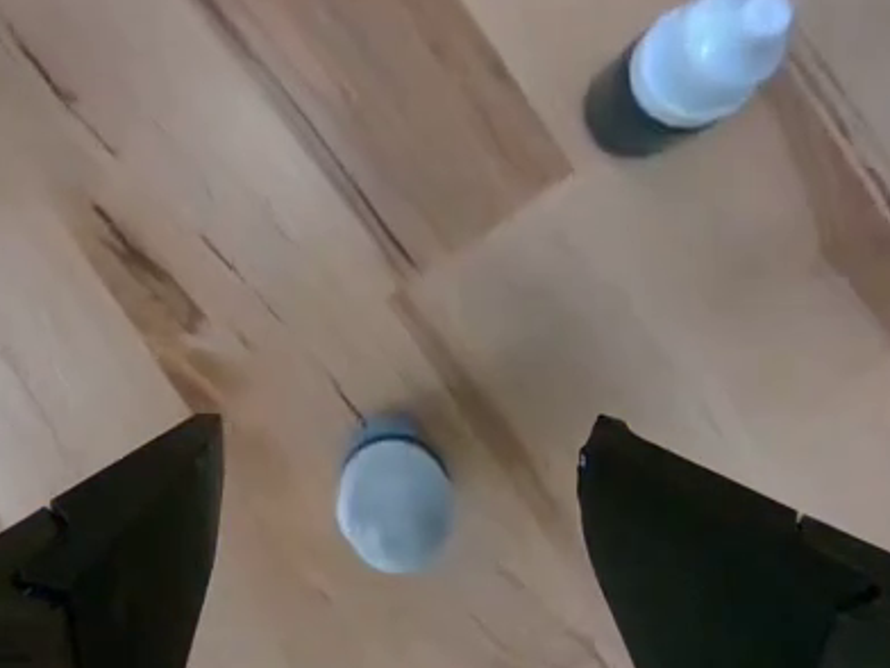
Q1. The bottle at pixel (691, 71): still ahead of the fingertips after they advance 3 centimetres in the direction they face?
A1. nope

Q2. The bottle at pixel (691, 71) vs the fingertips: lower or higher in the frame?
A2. higher

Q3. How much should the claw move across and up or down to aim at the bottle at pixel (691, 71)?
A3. right 3.8 centimetres, then up 5.4 centimetres

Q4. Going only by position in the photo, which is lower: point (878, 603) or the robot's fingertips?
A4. point (878, 603)

